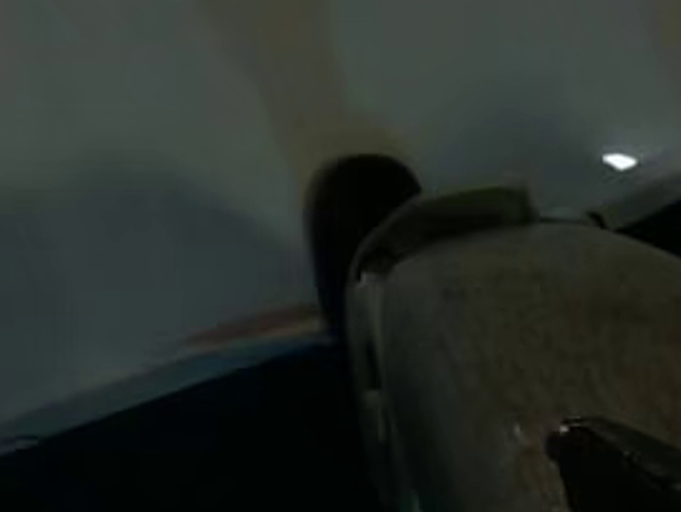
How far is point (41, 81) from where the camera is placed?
0.62m

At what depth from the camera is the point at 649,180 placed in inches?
26.43

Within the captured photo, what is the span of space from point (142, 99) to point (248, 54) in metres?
0.07

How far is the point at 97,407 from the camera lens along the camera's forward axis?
64.8 centimetres

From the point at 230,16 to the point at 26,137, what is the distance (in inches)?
5.73

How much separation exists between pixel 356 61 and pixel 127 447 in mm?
283

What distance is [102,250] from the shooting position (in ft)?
2.09

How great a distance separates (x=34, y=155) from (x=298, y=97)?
6.60 inches

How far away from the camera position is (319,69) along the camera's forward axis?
2.092ft

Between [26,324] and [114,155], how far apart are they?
122 millimetres

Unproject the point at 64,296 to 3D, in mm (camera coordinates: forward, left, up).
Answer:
(638, 176, -25)

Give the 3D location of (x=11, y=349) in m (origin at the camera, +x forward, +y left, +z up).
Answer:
(0.639, 0.212, -0.060)

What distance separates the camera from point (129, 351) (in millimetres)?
645

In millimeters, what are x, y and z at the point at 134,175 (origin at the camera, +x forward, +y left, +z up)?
(633, 128, 50)

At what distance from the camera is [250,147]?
2.096 feet

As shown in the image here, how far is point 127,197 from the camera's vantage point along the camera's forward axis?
2.082 feet

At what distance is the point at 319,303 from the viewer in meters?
0.66

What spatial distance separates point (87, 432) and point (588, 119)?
0.37 meters
